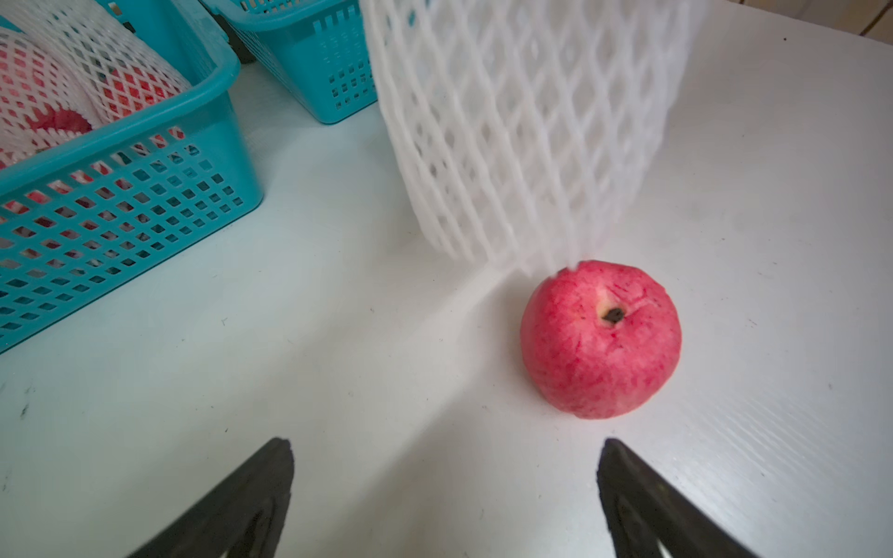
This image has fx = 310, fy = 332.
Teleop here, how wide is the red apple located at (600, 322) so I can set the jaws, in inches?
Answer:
3 inches.
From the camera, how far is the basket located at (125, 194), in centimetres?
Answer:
19 centimetres.
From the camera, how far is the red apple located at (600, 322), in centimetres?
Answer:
14 centimetres.
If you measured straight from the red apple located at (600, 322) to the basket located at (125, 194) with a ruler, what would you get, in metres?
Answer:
0.28 metres.
